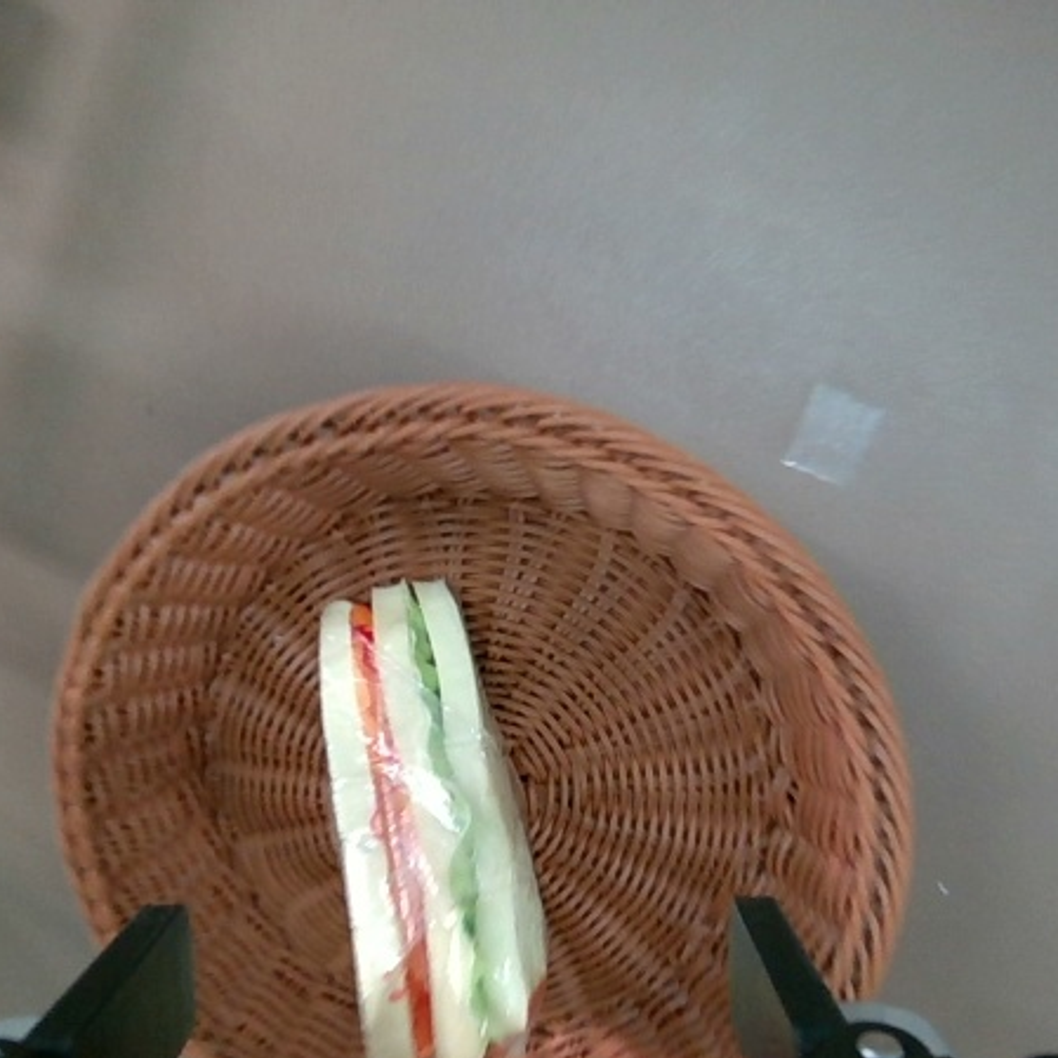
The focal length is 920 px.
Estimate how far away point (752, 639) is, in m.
0.31
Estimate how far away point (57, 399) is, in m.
0.36
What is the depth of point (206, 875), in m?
0.36
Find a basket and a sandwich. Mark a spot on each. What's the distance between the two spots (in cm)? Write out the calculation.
Basket: at (686, 689), depth: about 33.5 cm
Sandwich: at (446, 908), depth: about 25.8 cm
Gap across the image: about 9.7 cm
Depth gap = 33.5 - 25.8 = 7.7 cm
Distance = sqrt(gap across the image^2 + depth gap^2) = sqrt(9.7^2 + 7.7^2) = 12.4 cm
